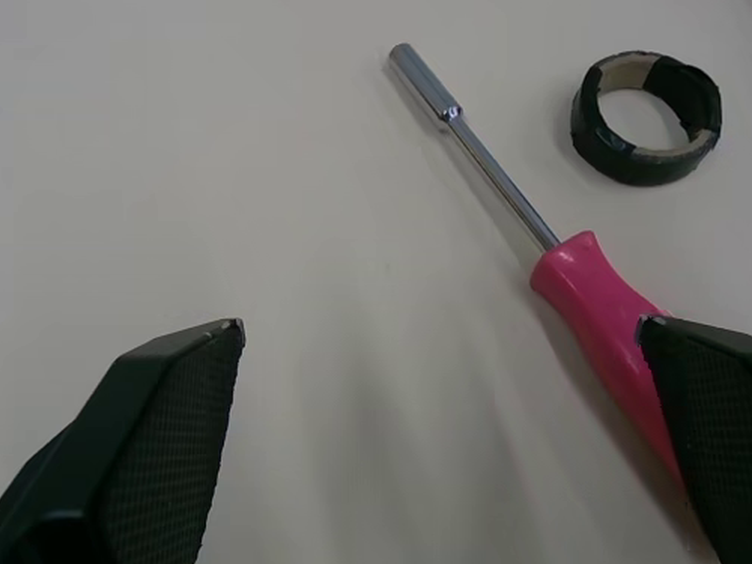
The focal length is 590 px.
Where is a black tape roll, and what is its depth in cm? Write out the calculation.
Location: (667, 78)
Edge pixels: (583, 87), (709, 151)
Size in pixels = √((709 − 583)² + (151 − 87)²) = 141 px
Real size ≈ 4.1 cm
Depth = focal length × real size ÷ size in pixels = 590 × 4.1 ÷ 141 = 17.2 cm
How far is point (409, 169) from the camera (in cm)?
19.0
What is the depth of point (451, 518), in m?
0.144
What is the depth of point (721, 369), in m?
0.076
